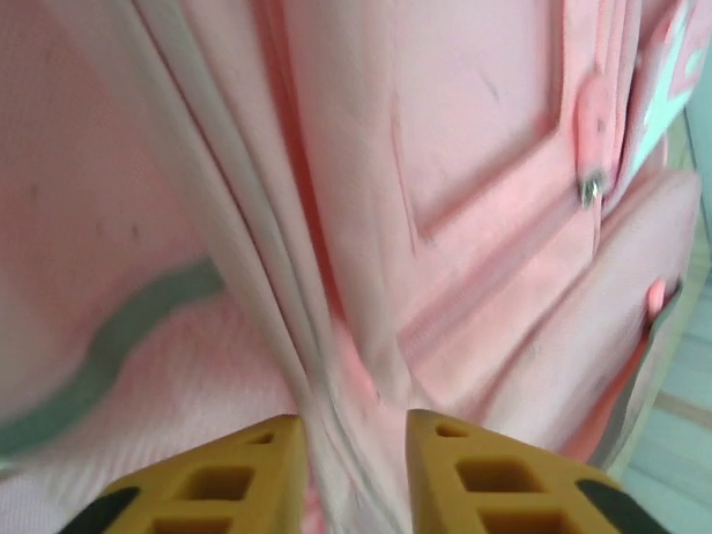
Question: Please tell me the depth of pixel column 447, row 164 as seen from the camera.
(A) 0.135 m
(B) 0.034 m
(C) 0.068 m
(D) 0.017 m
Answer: (A)

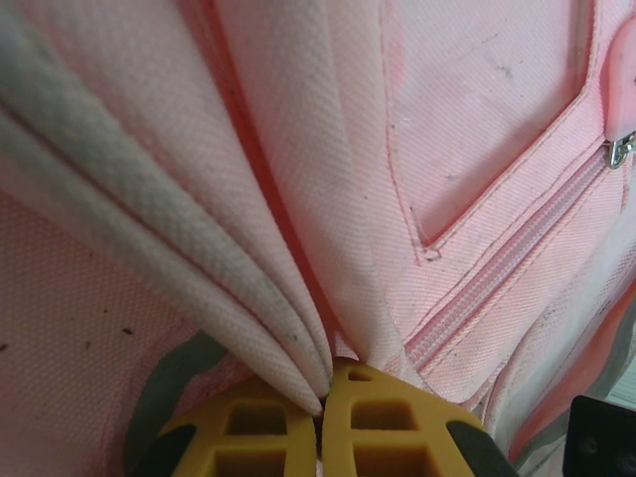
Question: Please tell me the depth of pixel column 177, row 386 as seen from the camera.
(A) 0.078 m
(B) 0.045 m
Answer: (A)

